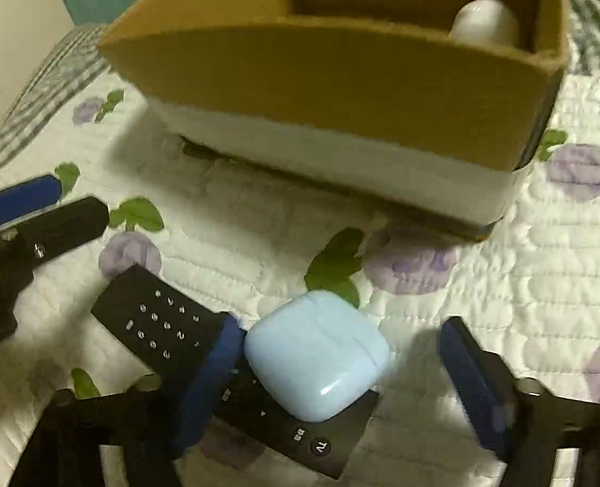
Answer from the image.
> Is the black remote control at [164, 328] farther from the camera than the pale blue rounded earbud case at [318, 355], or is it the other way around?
The black remote control, by depth.
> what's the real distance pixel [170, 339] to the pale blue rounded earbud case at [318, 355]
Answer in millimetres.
Just about 75 millimetres.
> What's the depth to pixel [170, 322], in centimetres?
Close to 14.8 centimetres.
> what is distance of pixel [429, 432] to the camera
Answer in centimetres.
Approximately 10.5 centimetres.
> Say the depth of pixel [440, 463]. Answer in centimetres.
Somewhere near 9.8 centimetres.
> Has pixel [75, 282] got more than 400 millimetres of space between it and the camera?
no
